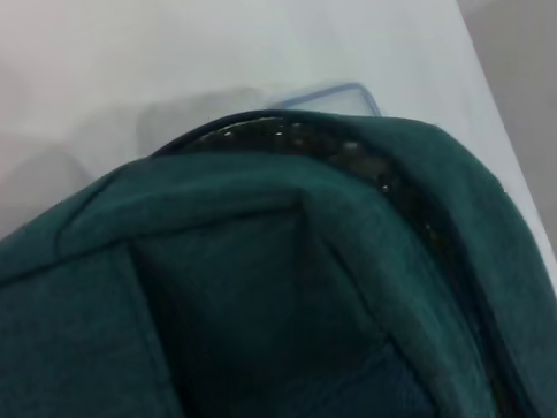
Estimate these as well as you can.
By my estimate, the lunch box at (332, 99) is 52.0 centimeters from the camera.
Straight-line distance, the lunch box at (332, 99) to the surface at (538, 159): 124.6 centimeters.
The z-distance from the camera to the surface at (502, 81) is 161.0 centimeters.
Of the surface at (320, 39) and the surface at (536, 151), nearest the camera position is the surface at (320, 39).
Measured from the camera, the surface at (147, 39) is 38.0 centimeters away.
The estimated distance from the surface at (320, 39) to the surface at (502, 81) is 119.0 centimeters.
